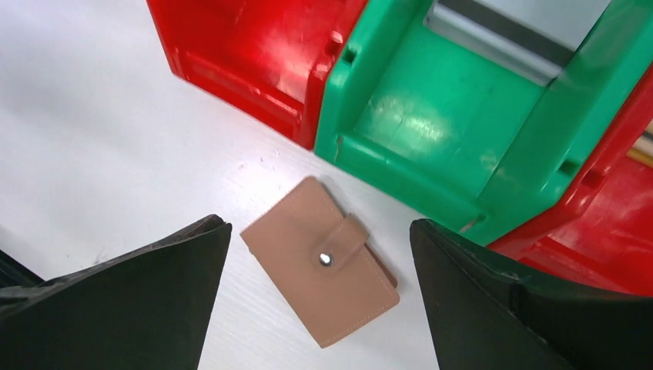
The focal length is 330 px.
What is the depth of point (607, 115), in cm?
13.8
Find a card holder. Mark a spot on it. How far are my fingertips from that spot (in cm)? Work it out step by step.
Where the fingertips would meet: at (318, 224), depth: about 14.9 cm
Card holder: at (334, 280), depth: about 23.3 cm
Forward = object depth - fingertip depth = 23.3 - 14.9 = 8.4 cm
Right of the fingertips: about 1.0 cm
Down from the fingertips: about 5.0 cm
Straight-line distance = sqrt(forward^2 + right^2 + down^2) = sqrt(8.4^2 + 1.0^2 + 5.0^2) = 9.8 cm
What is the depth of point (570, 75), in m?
0.183
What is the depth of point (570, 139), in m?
0.143
